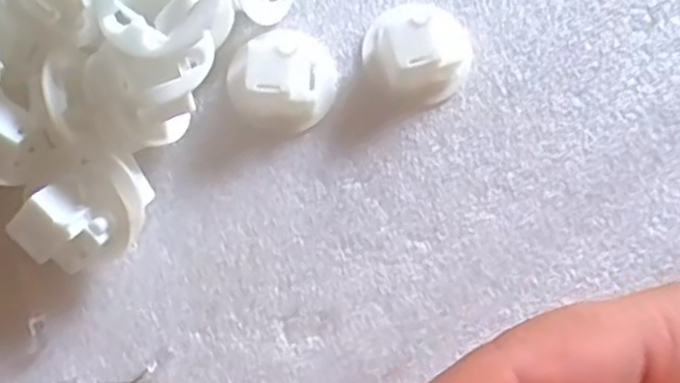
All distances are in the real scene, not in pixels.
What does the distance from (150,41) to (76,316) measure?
8.2 centimetres

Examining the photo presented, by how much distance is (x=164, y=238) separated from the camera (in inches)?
8.77

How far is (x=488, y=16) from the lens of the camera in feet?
0.83

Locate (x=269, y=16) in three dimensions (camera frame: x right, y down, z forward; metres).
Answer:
(-0.022, -0.054, 0.239)

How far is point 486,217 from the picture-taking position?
0.773 feet

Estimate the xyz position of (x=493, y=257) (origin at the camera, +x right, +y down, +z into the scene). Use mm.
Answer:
(45, 20, 233)

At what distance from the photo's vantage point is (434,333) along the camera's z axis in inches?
8.85

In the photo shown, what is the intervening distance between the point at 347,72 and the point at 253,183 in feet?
0.15

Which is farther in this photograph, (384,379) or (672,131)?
(672,131)

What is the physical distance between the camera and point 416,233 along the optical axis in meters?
0.23

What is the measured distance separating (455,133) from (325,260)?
57 mm

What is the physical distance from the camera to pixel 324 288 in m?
0.22

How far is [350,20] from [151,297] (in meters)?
0.11

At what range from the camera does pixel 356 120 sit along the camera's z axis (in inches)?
9.42

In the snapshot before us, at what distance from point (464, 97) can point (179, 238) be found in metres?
0.10

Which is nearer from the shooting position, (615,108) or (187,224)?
(187,224)

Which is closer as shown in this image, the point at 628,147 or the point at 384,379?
the point at 384,379

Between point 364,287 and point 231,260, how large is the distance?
4.0 centimetres

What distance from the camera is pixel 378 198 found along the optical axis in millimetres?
233

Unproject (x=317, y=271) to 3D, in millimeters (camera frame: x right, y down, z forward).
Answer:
(-7, 24, 226)

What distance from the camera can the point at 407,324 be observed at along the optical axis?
0.23 meters
